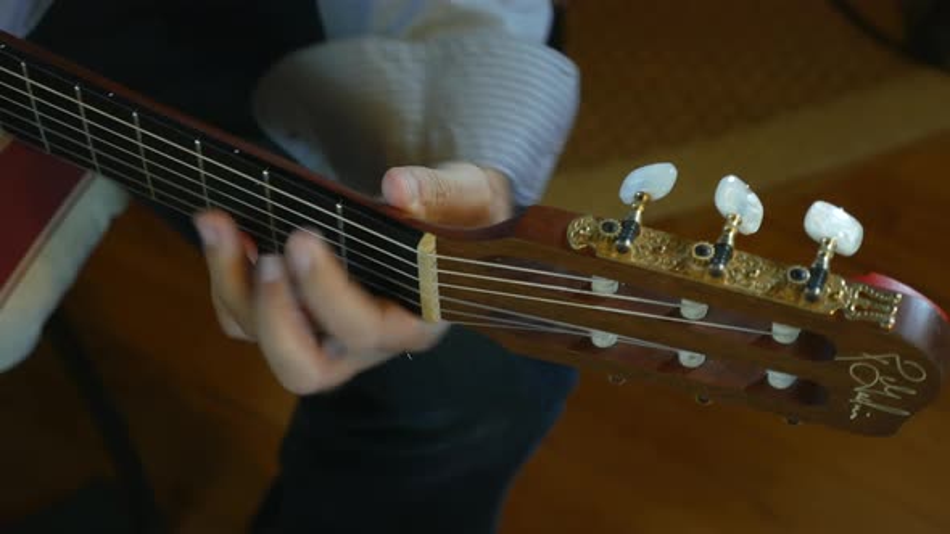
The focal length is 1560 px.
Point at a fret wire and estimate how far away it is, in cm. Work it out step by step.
Position in the image: (34, 105)
Edges: (21, 61), (47, 150)
Apparent span = √((47 − 21)² + (150 − 61)²) = 93 px
True span ≈ 5.2 cm
Distance = focal length × true span ÷ apparent span = 1560 × 5.2 ÷ 93 = 87.2 cm
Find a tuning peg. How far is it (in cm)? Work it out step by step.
Position in the image: (830, 242)
Edges: (813, 299), (838, 208)
Apparent span = √((838 − 813)² + (299 − 208)²) = 94 px
True span ≈ 4.2 cm
Distance = focal length × true span ÷ apparent span = 1560 × 4.2 ÷ 94 = 69.7 cm
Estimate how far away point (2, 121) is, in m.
0.915
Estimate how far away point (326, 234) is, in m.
0.795
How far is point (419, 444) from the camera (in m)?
0.940
